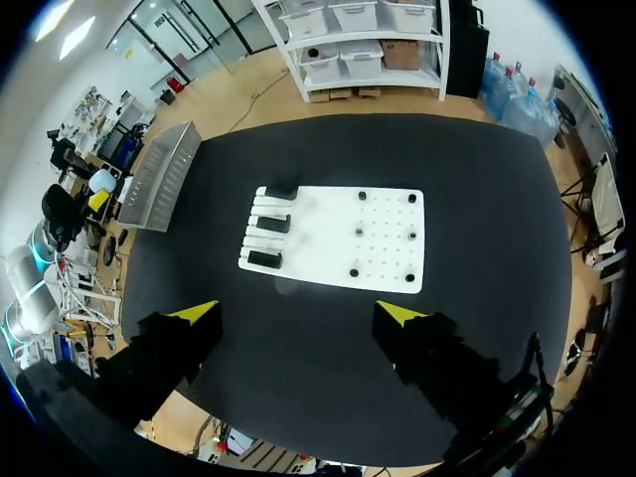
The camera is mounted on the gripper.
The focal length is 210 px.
In reality, the board is 16.0 cm wide.
Looking at the stands and the box, the one further back is the box.
The depth of the board is 30.8 cm.
